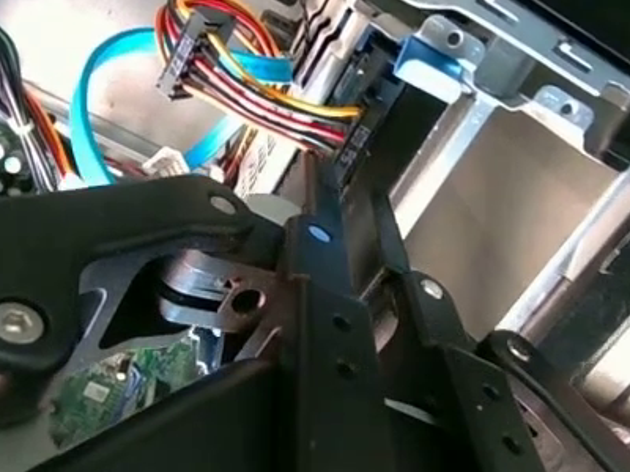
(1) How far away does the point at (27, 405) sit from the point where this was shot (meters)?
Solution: 0.068 m.
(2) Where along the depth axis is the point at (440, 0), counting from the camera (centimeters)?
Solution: 13.8 cm.
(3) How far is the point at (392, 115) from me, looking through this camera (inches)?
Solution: 6.5 in.
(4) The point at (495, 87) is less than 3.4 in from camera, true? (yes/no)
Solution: No.
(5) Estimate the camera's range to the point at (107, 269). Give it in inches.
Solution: 3.4 in.
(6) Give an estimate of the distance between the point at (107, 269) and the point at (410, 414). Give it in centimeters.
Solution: 4.9 cm.
